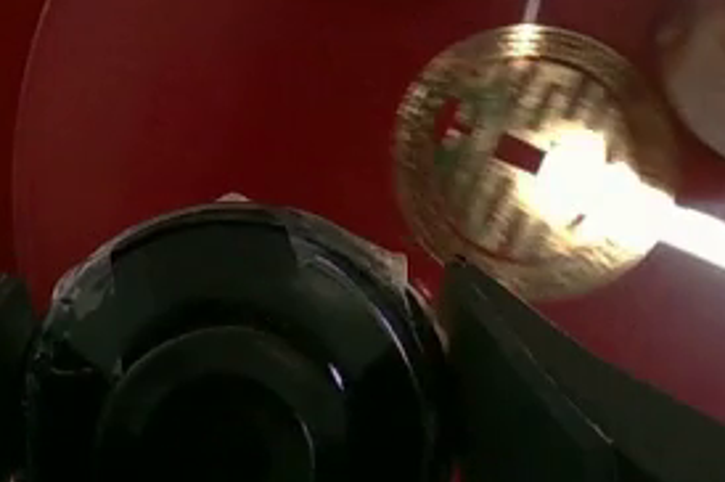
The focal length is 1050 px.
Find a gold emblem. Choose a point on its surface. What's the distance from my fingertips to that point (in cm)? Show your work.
Where the fingertips would meet: pixel (234, 295), depth ≈ 14.9 cm
Gold emblem: pixel (533, 139), depth ≈ 26.7 cm
Forward = object depth - fingertip depth = 26.7 - 14.9 = 11.8 cm
Right of the fingertips ≈ 7.3 cm
Down from the fingertips ≈ -2.5 cm
Straight-line distance = √(forward² + right² + down²) = √(11.8² + 7.3² + (-2.5)²) = 14.1 cm
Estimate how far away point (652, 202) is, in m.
0.26
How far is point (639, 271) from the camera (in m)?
0.26
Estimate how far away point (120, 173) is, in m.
0.28
